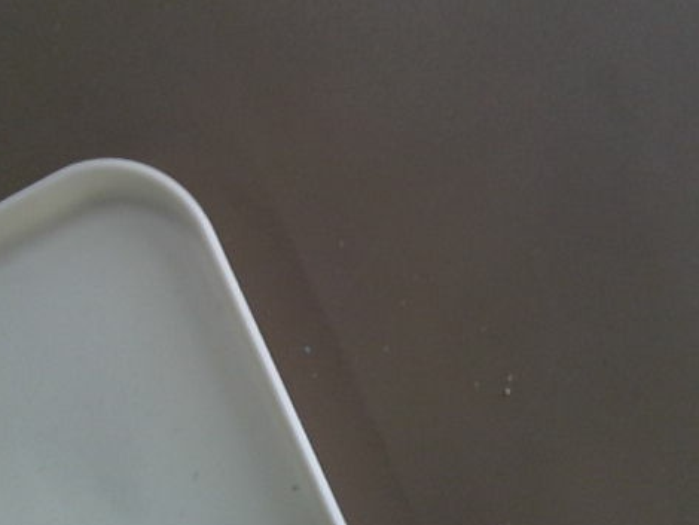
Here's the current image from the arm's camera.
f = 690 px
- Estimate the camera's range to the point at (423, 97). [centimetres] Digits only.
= 20.4
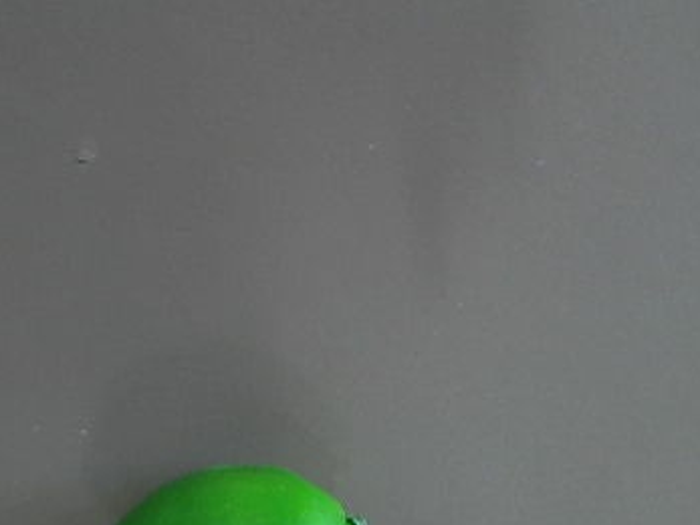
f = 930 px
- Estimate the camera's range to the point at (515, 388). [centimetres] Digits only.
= 27.1
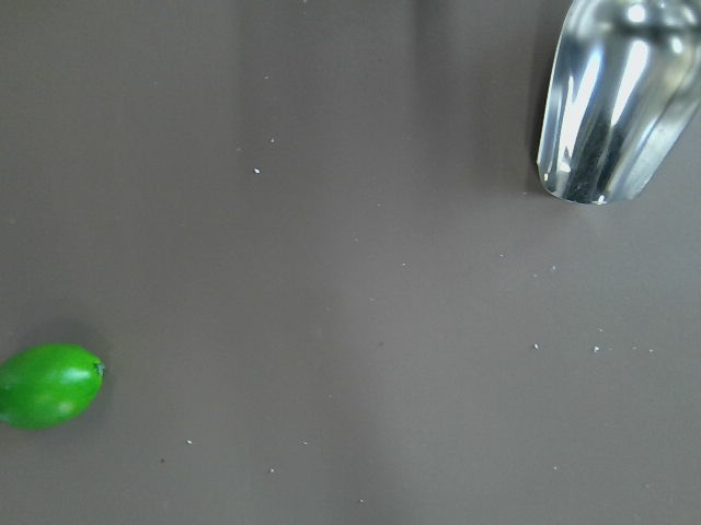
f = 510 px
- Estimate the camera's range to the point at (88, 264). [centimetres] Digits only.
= 35.8
